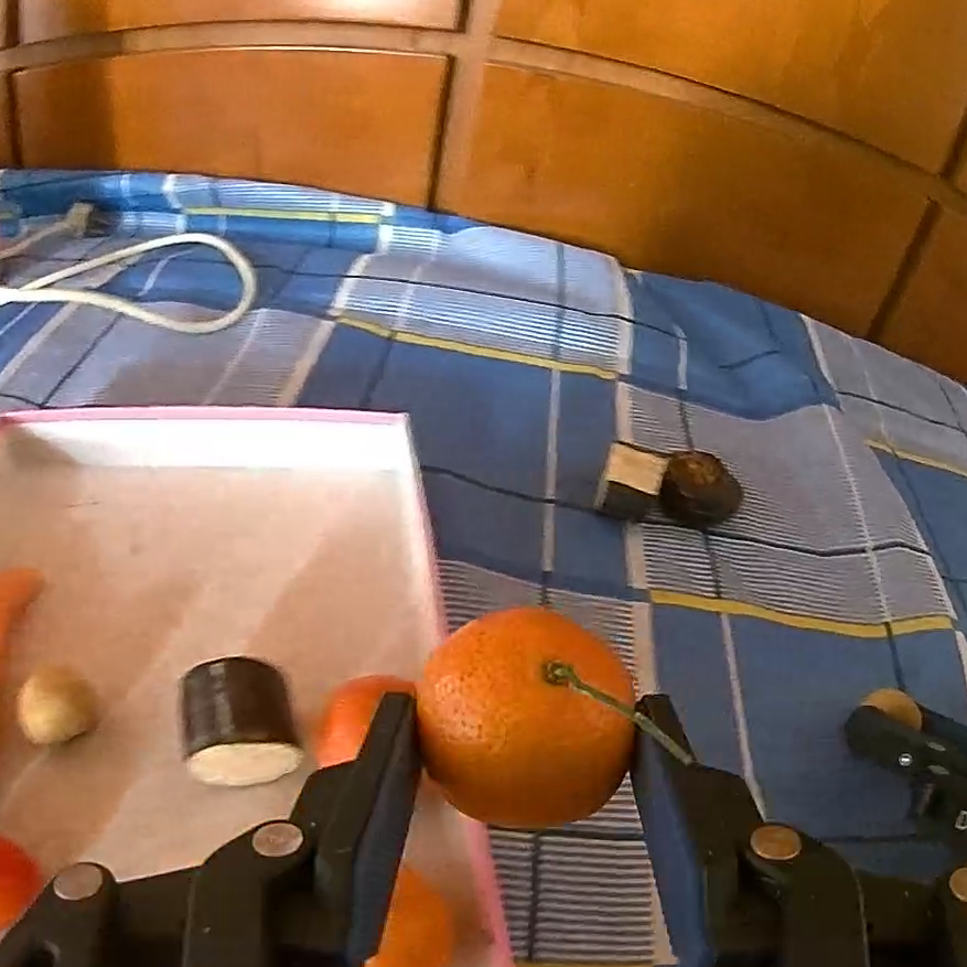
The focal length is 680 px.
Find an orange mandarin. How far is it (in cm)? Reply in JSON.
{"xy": [523, 728], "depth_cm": 10.1}
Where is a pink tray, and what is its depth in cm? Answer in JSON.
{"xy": [200, 428], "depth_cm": 25.8}
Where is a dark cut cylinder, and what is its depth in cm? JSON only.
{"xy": [233, 719], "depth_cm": 16.6}
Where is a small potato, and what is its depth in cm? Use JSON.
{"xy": [57, 705], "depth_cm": 16.3}
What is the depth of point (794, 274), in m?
0.492
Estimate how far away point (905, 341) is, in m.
0.529
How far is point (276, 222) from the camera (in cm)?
44.4
